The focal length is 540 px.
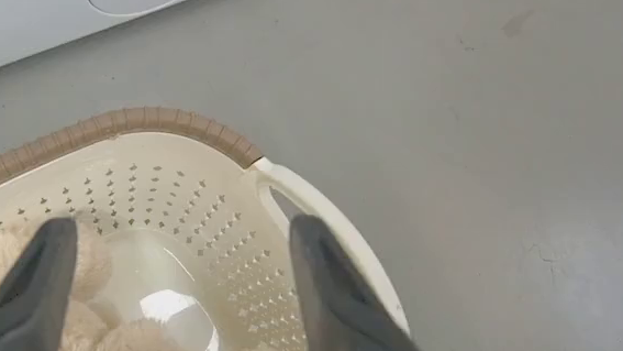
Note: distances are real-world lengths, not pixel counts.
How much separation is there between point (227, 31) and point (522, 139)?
0.895ft

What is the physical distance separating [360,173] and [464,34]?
0.178 meters

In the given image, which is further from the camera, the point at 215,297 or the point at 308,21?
the point at 308,21

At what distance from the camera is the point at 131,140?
254 millimetres

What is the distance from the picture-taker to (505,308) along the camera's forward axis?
0.459m

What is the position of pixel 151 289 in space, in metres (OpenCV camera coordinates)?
(-0.111, 0.080, 0.356)

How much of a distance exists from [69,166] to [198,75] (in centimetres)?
19.7

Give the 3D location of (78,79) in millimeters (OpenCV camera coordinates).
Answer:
(-177, -74, 386)

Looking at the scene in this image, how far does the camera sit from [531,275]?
18.74 inches

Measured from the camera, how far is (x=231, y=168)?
277 millimetres

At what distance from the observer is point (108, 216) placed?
31.2 cm

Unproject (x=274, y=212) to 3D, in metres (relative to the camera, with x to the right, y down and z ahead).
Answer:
(-0.021, 0.020, 0.281)

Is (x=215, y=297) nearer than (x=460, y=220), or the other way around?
(x=215, y=297)

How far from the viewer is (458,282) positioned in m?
0.452

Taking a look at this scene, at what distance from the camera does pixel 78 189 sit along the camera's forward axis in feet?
0.875

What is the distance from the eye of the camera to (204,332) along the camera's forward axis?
36.0cm

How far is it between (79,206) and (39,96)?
141 millimetres

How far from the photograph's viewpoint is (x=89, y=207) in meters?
0.289

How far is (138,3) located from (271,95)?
0.127 meters

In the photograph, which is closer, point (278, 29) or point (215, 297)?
point (215, 297)

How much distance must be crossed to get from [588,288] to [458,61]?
22.0 cm
